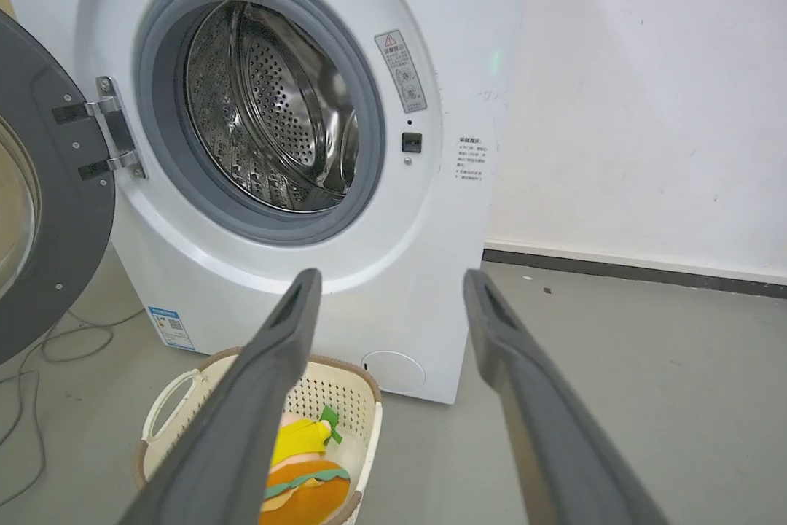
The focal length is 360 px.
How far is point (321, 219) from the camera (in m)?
0.502
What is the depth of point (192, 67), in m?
0.483
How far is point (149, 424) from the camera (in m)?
0.466
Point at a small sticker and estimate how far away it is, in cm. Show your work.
Position in the image: (391, 44)
Edge pixels: (386, 33), (418, 110)
Span in the image = √((418 − 386)² + (110 − 33)²) = 83 px
True span ≈ 8.1 cm
Distance = focal length × true span / span in the image = 360 × 8.1 / 83 = 35.1 cm
